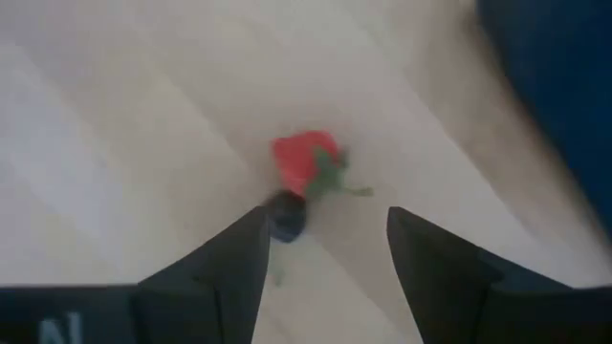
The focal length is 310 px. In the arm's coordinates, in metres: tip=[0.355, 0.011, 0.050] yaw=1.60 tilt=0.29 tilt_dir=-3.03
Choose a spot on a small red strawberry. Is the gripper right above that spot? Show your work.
Small red strawberry: pixel (306, 161)
Going straight down, the gripper lands at: (326, 198)
Offset right in the picture ~ -0.010 m
Offset up in the picture ~ 0.021 m
Picture right, in the arm's axes = (cos(yaw), sin(yaw)) = (cos(1.60), sin(1.60)) = (-0.029, 1.000)
Picture up, in the arm's axes = (-sin(yaw), cos(yaw)) = (-1.000, -0.029)
Move = offset right * picture right + offset up * picture up = -0.010 * (-0.029, 1.000) + 0.021 * (-1.000, -0.029) = (-0.021, -0.011) m
Target = tip + move = (0.355, 0.011) + (-0.021, -0.011) = (0.334, 0.000) m
Length of the move = sqrt((-0.021)**2 + (-0.011)**2) = 0.024 m
Lined up (within 0.02 m)? 0.024 >= 0.02, so no
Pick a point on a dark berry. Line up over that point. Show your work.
Dark berry: pixel (286, 216)
Going straight down, the gripper lands at: (326, 198)
Offset right in the picture ~ -0.020 m
Offset up in the picture ~ -0.005 m
Picture right, in the arm's axes = (cos(yaw), sin(yaw)) = (cos(1.60), sin(1.60)) = (-0.029, 1.000)
Picture up, in the arm's axes = (-sin(yaw), cos(yaw)) = (-1.000, -0.029)
Move = offset right * picture right + offset up * picture up = -0.020 * (-0.029, 1.000) + (-0.005) * (-1.000, -0.029) = (0.006, -0.020) m
Target = tip + move = (0.355, 0.011) + (0.006, -0.020) = (0.361, -0.009) m
Length of the move = sqrt(0.006**2 + (-0.020)**2) = 0.021 m
Lined up before moving (within 0.02 m)? 0.021 >= 0.02, so no
